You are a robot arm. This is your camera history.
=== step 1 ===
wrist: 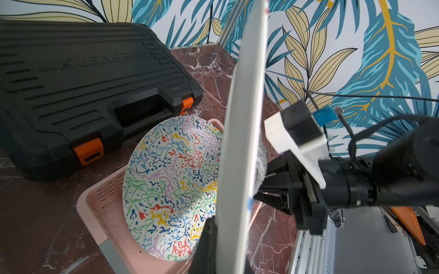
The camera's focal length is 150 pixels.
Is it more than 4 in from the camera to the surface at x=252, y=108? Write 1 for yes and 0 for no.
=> 0
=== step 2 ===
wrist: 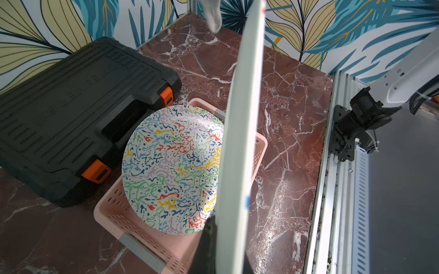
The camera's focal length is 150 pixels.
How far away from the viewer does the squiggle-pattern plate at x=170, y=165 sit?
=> 13 in
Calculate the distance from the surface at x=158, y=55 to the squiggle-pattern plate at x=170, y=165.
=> 17 in
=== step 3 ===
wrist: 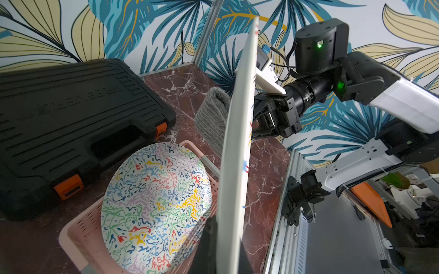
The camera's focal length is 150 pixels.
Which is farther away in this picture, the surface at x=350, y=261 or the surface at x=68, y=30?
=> the surface at x=350, y=261
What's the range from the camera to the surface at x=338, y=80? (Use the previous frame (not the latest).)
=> 25 in
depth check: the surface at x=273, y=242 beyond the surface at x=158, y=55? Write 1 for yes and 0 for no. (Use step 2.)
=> 0
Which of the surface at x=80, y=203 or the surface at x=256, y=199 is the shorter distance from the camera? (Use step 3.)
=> the surface at x=80, y=203
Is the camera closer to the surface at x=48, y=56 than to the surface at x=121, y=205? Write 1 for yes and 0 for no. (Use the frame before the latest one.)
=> 0
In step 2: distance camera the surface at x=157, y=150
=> 12 in
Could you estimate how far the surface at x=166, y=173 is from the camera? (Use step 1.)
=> 11 in
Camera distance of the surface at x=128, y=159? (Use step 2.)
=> 11 in
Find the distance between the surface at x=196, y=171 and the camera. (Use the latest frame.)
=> 17 in
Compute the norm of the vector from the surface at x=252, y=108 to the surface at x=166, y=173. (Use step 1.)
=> 10 in
